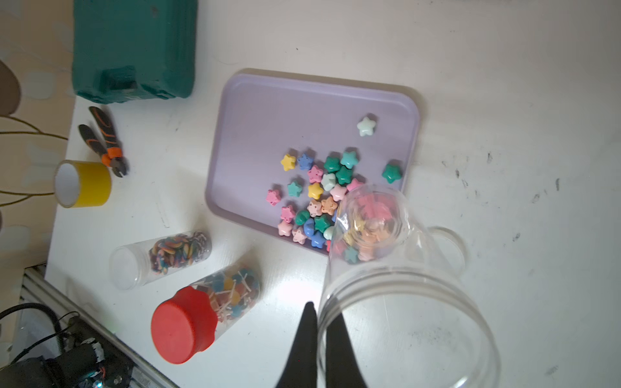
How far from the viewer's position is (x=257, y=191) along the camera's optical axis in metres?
0.36

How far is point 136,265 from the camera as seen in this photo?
27.8cm

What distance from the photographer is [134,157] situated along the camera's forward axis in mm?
453

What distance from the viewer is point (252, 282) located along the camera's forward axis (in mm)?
337

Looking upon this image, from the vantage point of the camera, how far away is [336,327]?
7.8 cm

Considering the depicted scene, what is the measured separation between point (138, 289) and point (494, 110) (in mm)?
670

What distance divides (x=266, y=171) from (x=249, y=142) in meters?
0.06

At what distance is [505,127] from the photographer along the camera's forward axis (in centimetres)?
25.6

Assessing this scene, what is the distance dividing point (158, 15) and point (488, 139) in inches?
20.48

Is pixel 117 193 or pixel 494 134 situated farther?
pixel 117 193

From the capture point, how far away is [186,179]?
40.7 centimetres

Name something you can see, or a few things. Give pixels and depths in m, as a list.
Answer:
- green box (134, 47): 0.374 m

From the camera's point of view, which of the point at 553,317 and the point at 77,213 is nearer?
the point at 553,317

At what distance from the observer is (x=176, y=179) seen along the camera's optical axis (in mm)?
416

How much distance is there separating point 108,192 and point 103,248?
0.387 feet

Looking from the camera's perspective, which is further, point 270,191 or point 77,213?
point 77,213

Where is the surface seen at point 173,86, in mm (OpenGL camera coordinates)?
(-238, 162, -363)

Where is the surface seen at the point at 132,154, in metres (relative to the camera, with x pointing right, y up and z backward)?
(-0.386, 0.069, -0.456)
